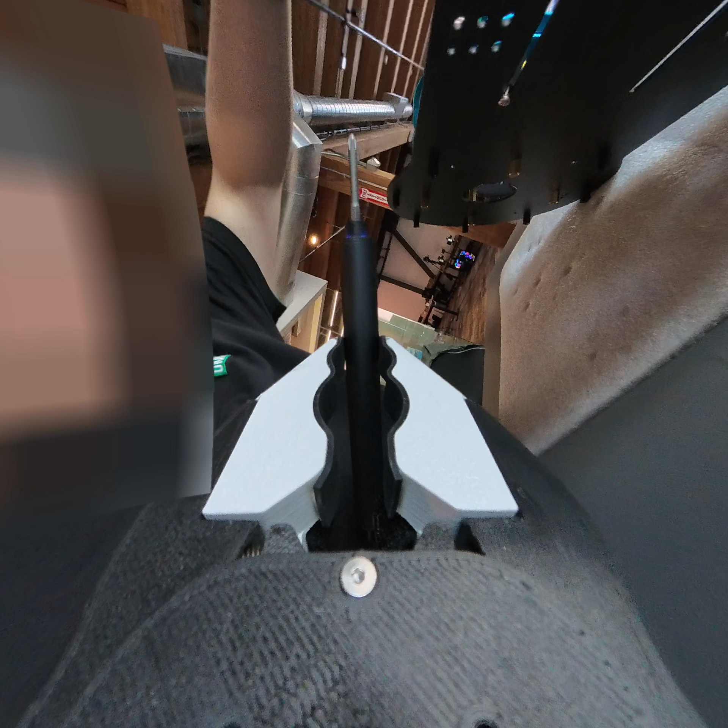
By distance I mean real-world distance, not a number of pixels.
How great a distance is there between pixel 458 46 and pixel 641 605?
19.9 cm

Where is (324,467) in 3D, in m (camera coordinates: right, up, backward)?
(-0.009, -0.025, -0.073)

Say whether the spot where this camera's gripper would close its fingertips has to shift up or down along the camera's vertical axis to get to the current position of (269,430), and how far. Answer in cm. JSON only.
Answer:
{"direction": "down", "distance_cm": 3.1}

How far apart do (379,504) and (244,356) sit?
0.666ft

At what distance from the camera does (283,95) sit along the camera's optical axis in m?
0.313

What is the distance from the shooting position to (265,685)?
1.56 inches

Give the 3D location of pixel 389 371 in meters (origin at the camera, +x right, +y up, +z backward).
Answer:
(0.009, -0.003, -0.110)

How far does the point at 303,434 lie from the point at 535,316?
232mm

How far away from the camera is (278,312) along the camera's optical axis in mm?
441

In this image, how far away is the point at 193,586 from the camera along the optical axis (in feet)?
0.161

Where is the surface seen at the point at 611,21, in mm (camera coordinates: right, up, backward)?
(84, 116, -103)

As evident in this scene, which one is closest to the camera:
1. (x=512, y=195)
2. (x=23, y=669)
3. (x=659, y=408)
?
(x=659, y=408)

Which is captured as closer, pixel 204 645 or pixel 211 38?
pixel 204 645

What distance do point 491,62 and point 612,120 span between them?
0.084 metres

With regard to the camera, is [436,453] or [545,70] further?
[545,70]

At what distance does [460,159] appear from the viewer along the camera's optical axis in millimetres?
190

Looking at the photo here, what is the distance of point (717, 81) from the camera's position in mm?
130

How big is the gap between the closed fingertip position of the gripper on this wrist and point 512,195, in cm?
19.4

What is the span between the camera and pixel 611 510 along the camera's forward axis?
0.386ft

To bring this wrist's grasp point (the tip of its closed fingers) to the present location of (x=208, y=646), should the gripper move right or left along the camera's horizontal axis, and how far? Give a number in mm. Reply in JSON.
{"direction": "left", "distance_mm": 20}

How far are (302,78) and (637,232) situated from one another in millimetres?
4716

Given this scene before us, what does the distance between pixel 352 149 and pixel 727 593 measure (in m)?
0.204

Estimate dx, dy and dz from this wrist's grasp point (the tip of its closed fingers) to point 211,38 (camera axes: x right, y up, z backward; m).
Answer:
(-0.137, 0.283, -0.125)

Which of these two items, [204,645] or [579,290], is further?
[579,290]

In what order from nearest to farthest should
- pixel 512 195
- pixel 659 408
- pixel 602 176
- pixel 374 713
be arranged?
pixel 374 713
pixel 659 408
pixel 602 176
pixel 512 195

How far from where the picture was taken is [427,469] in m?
0.073

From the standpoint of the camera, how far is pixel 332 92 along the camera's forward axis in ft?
13.259
